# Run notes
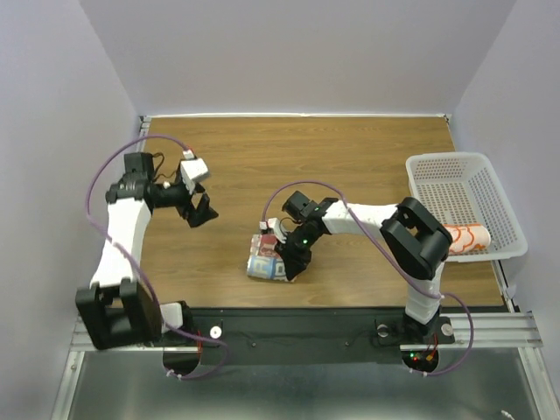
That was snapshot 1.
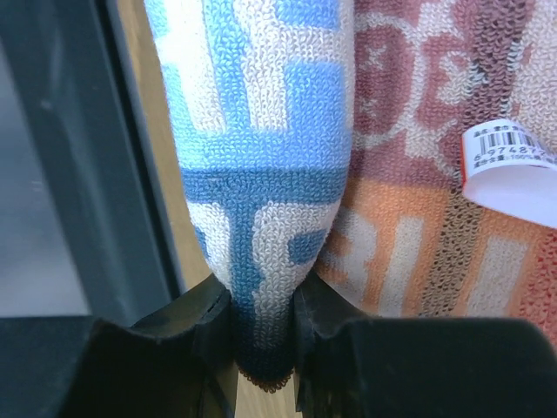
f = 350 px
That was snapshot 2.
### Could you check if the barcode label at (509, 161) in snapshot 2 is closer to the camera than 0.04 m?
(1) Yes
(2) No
2

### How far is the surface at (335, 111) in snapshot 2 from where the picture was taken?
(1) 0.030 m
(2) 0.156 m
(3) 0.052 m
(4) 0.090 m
4

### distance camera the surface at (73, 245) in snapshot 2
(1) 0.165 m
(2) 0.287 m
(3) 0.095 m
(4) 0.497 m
2

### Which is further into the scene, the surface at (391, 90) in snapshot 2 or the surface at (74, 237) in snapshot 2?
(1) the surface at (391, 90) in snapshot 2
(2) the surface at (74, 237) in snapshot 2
2

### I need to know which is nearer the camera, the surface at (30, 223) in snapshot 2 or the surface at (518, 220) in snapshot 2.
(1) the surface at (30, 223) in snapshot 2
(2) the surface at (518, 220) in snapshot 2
2

